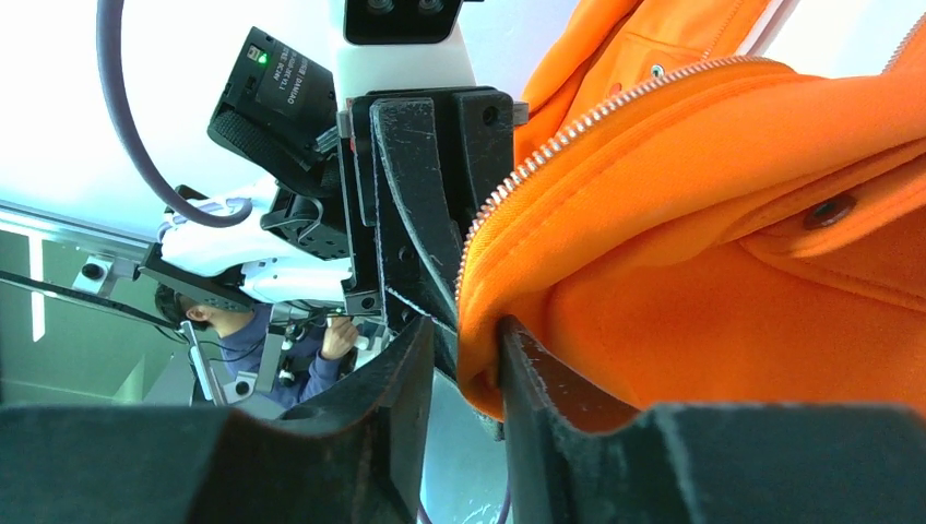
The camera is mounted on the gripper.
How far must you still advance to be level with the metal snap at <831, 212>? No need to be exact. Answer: 0.02 meters
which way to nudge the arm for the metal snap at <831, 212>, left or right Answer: right
